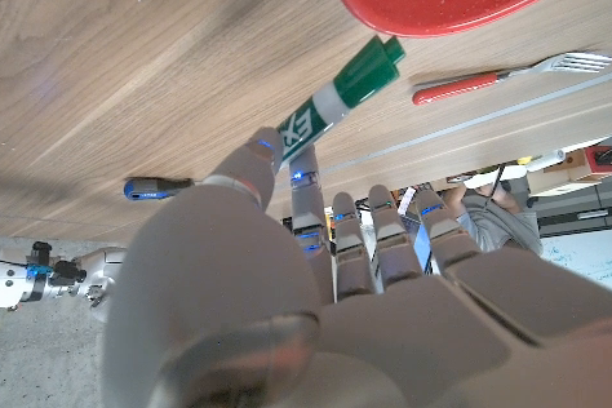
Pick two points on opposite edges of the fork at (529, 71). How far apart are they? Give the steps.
True size ≈ 20.1 cm
Opposite edges: (416, 92), (610, 57)
Size in the image = √((610 - 416)² + (92 - 57)²) = 197 px
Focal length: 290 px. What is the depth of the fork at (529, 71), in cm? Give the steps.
Depth = focal length · true size / size in the image = 290 · 20.1 / 197 = 29.6 cm
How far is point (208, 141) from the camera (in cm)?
39.5
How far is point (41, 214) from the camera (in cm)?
62.7
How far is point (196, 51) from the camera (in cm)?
24.3
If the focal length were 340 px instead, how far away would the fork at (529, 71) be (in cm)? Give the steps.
Depth = focal length · true size / size in the image = 340 · 20.1 / 197 = 34.7 cm
